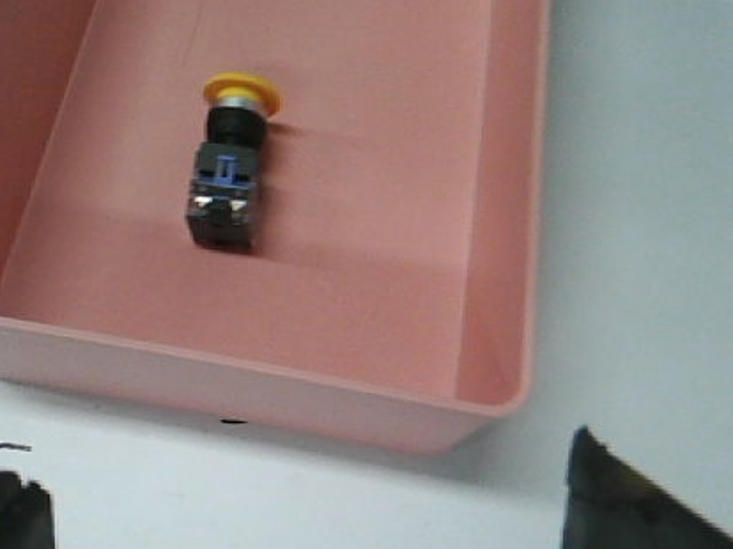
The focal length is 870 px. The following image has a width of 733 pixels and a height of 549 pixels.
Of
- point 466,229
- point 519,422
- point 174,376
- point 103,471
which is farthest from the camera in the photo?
point 466,229

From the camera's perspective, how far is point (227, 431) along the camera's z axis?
0.38m

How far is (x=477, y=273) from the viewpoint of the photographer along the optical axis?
401 mm

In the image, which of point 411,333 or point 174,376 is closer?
point 174,376

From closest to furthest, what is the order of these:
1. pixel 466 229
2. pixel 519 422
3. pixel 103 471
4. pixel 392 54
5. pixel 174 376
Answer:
1. pixel 174 376
2. pixel 103 471
3. pixel 519 422
4. pixel 466 229
5. pixel 392 54

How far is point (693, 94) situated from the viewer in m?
0.49

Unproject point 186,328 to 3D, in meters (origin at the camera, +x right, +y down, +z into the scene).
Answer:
(-0.083, 0.025, 0.396)

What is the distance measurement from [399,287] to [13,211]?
7.35 inches

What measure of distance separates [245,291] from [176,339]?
0.04 m

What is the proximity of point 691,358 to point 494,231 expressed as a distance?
116 millimetres

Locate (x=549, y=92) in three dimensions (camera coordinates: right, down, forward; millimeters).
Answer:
(97, -96, 479)

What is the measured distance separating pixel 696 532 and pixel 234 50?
0.42m

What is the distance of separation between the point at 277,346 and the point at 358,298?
0.04 meters

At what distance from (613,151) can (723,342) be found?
0.11 metres

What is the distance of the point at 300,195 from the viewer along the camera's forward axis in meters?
0.43

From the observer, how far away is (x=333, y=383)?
0.29 meters

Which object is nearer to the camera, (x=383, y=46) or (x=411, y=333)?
(x=411, y=333)

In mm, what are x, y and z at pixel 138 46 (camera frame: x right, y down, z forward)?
(-122, -122, 463)

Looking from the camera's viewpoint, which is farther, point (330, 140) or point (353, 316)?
point (330, 140)

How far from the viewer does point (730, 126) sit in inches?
18.87

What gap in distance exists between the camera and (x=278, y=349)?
397 mm

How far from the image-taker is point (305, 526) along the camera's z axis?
0.37 metres

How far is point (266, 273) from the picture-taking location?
1.353 feet
